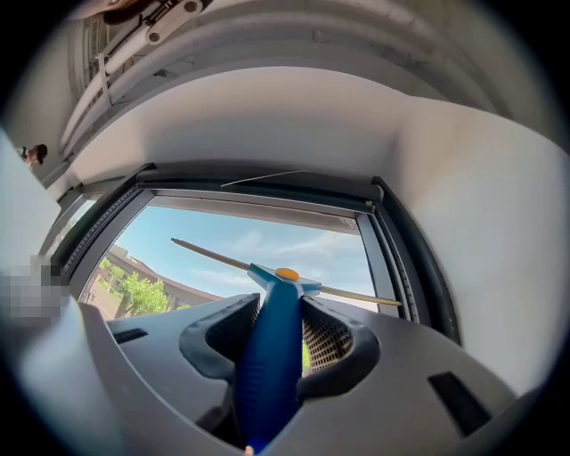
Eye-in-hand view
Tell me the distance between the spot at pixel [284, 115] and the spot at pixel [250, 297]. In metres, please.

0.387 metres

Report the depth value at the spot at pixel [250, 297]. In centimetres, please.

9.0 centimetres

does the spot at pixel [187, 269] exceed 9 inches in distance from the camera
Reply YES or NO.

YES

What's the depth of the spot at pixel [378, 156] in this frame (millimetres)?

311 millimetres

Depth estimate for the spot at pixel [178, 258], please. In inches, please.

15.7 inches

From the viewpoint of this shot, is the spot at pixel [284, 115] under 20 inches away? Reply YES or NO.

YES

